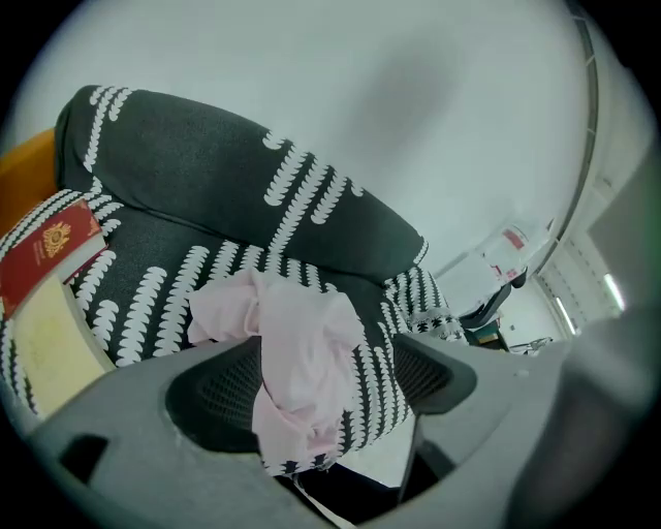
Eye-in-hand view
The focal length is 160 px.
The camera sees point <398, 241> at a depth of 23.9 in.
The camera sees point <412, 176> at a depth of 18.8 in.
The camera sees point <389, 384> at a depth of 14.7 in.
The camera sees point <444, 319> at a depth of 20.9 in.
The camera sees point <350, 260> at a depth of 22.8 in.
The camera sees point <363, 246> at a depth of 22.0 in.
